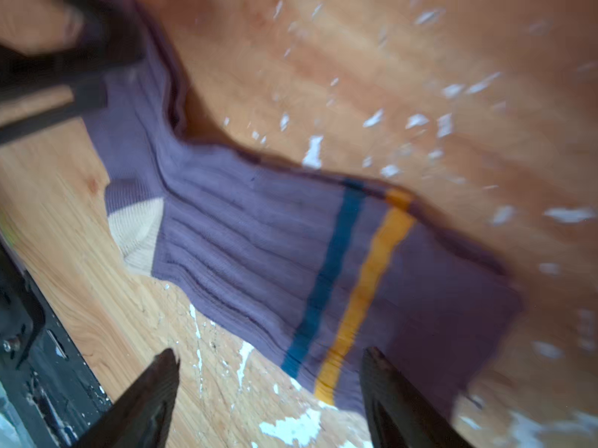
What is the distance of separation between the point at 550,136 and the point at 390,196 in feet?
0.192

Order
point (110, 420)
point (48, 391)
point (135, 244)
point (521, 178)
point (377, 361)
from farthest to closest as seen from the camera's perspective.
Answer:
1. point (48, 391)
2. point (135, 244)
3. point (521, 178)
4. point (377, 361)
5. point (110, 420)

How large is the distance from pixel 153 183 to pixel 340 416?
16.2 centimetres

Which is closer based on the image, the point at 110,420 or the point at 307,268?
the point at 110,420

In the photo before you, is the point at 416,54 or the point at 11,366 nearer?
the point at 416,54

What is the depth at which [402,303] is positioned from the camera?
0.364 feet

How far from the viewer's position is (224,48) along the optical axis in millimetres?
140

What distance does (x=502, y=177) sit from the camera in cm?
11.1

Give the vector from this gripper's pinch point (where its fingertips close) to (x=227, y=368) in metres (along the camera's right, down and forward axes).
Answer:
(-0.032, 0.035, 0.057)

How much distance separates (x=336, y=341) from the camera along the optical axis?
0.123m

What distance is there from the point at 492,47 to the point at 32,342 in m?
0.377

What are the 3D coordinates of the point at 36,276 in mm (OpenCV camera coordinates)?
(-239, 45, 203)

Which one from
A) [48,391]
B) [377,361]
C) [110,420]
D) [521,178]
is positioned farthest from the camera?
[48,391]

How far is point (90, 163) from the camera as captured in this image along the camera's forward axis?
0.579ft

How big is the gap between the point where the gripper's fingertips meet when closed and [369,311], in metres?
0.050

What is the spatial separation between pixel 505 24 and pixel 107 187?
0.733ft

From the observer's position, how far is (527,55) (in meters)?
0.106

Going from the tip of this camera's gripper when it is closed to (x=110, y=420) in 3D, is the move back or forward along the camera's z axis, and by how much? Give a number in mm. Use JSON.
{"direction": "back", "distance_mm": 36}

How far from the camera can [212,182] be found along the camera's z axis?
0.131 meters

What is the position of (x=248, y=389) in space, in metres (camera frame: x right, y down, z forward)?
(-0.031, 0.091, 0.149)

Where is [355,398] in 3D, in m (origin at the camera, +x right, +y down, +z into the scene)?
(0.024, 0.072, 0.117)

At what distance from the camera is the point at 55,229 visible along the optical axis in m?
0.192

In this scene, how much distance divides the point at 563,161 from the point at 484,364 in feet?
0.255

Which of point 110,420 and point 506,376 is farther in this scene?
point 506,376

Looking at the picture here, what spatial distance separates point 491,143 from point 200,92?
149 mm

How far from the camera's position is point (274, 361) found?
0.433 ft

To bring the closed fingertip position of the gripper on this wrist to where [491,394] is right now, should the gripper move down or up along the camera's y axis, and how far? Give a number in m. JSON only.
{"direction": "down", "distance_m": 0.019}
